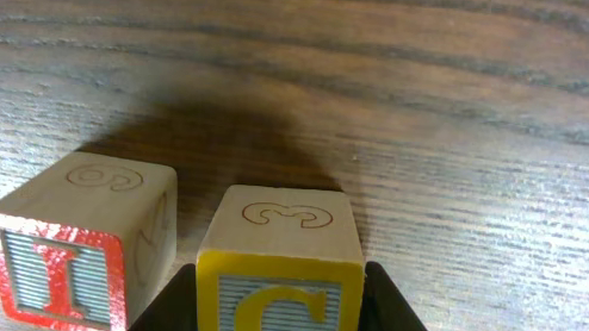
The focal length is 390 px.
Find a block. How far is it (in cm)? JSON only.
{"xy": [80, 231], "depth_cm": 7.4}
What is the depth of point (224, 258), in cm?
7.1
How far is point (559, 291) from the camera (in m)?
0.10
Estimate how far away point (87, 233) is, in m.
0.07
